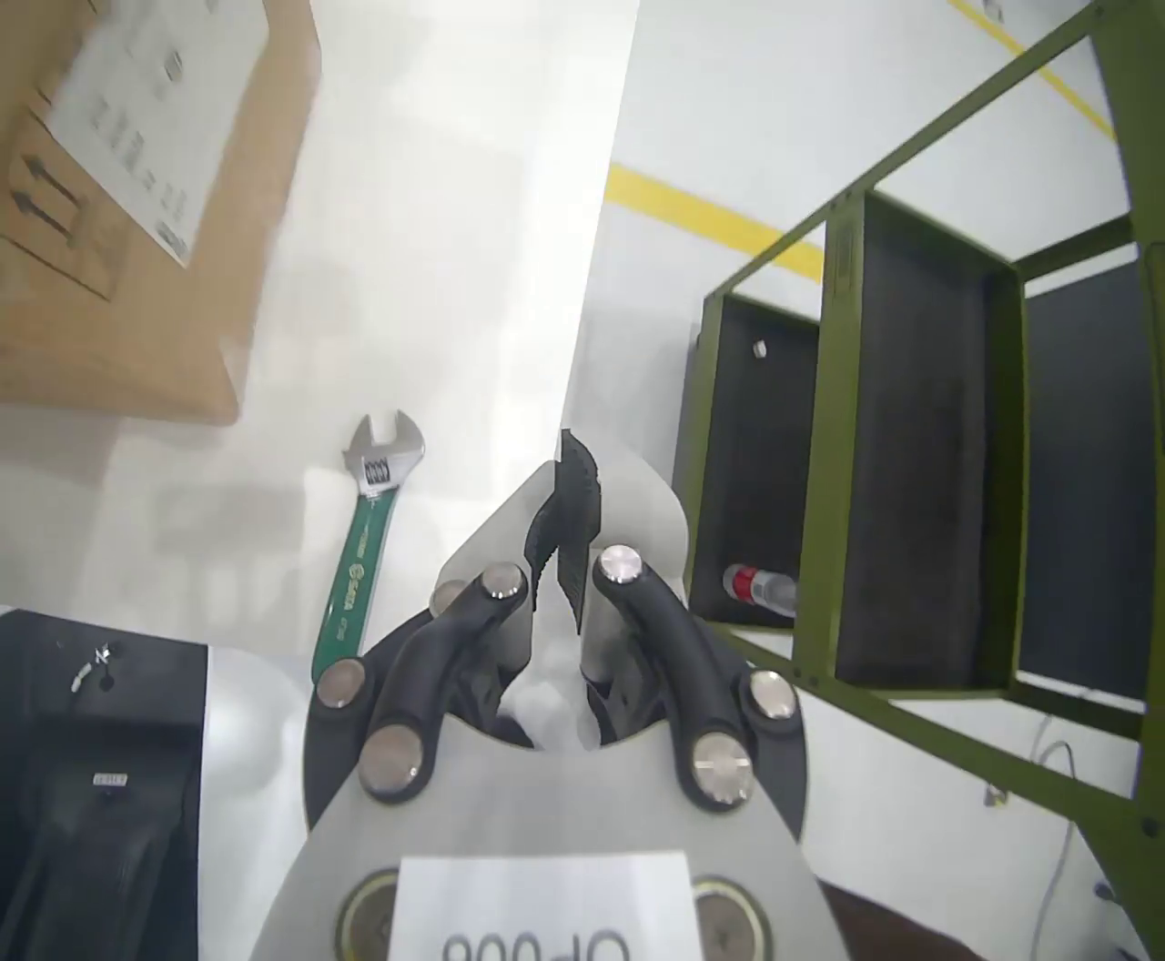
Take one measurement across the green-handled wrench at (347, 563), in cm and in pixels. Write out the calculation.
True size ≈ 14.6 cm
Opposite edges: (312, 672), (397, 410)
Apparent size = √((397 - 312)² + (672 - 410)²) = 275 px
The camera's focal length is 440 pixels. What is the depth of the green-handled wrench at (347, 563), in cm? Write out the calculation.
Distance = focal length · true size / apparent size = 440 · 14.6 / 275 = 23.4 cm
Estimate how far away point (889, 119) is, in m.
1.227
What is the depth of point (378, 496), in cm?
24.4
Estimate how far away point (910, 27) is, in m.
1.310
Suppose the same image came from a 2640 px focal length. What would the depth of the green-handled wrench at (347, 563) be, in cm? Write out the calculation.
Distance = focal length · true size / apparent size = 2640 · 14.6 / 275 = 140.2 cm
